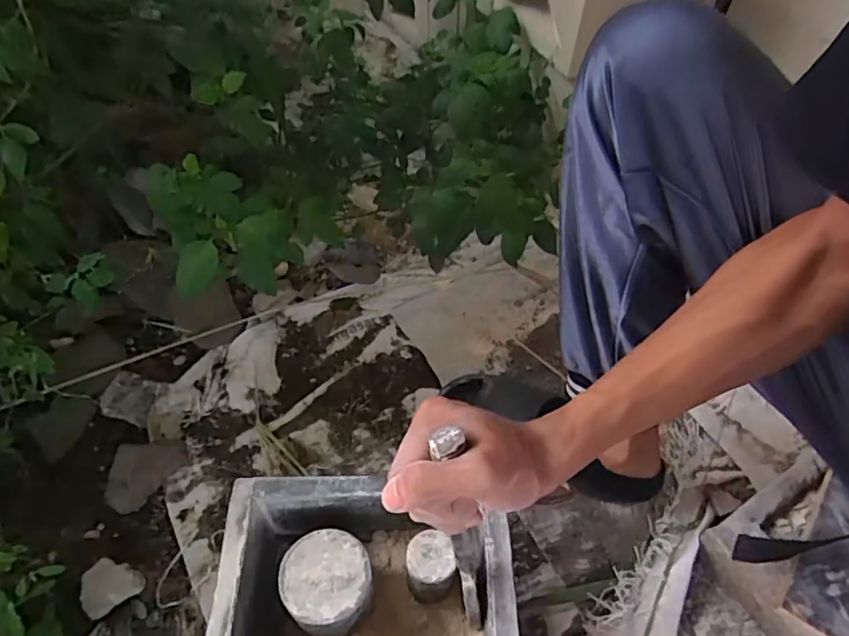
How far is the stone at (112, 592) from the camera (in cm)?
58.4
